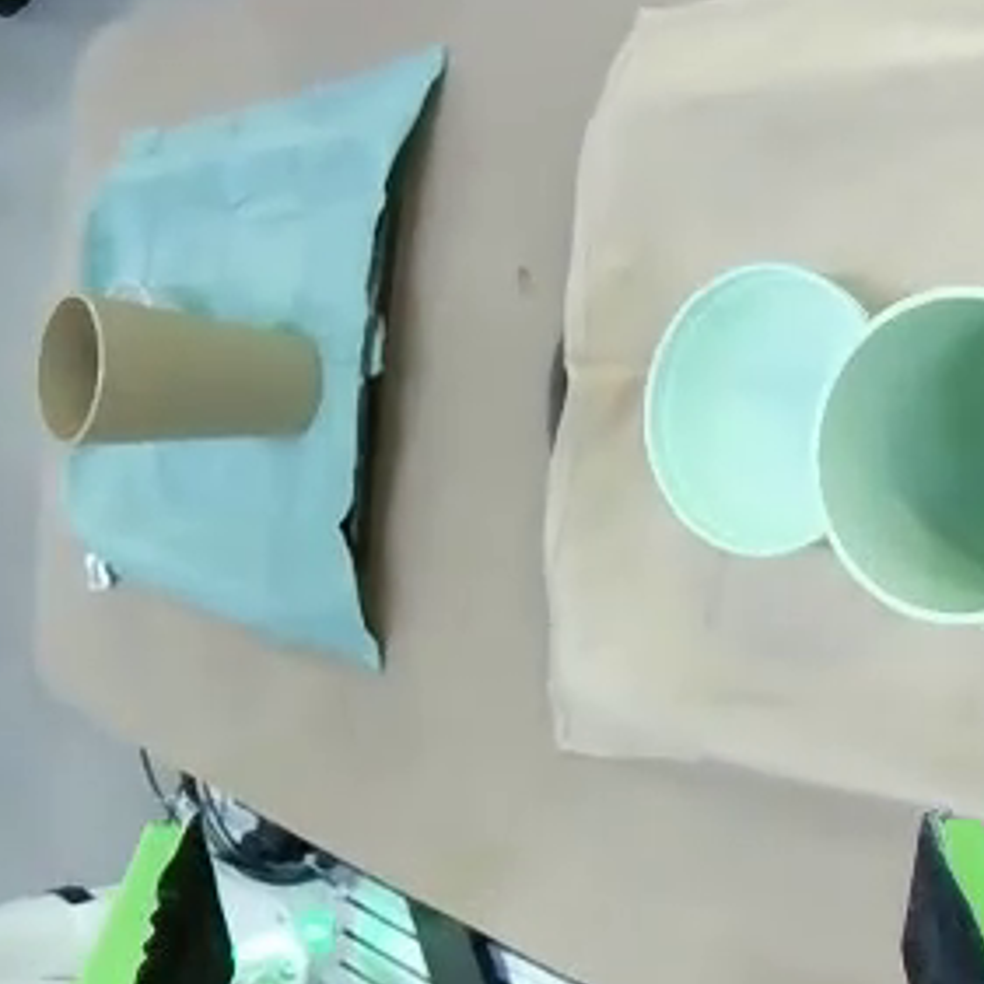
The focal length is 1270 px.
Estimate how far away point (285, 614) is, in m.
0.774
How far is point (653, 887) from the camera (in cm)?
59.4
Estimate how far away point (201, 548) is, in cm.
84.7
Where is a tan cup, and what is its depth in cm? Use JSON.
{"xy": [131, 369], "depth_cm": 65.8}
